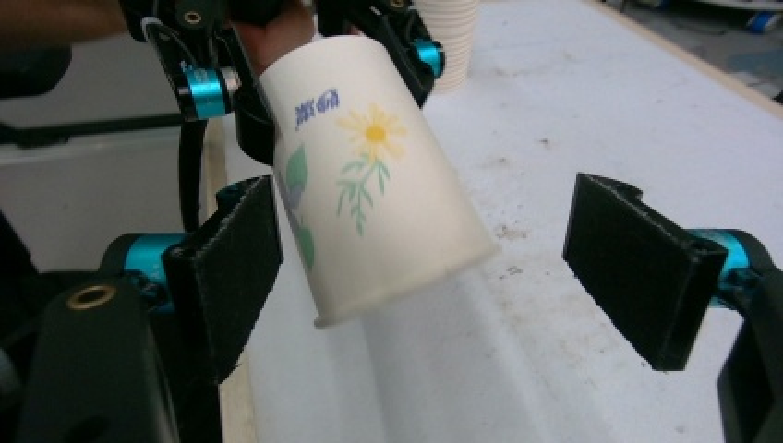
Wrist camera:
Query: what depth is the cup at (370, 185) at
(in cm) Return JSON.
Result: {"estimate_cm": 11.1}
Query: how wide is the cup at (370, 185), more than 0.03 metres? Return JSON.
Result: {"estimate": true}
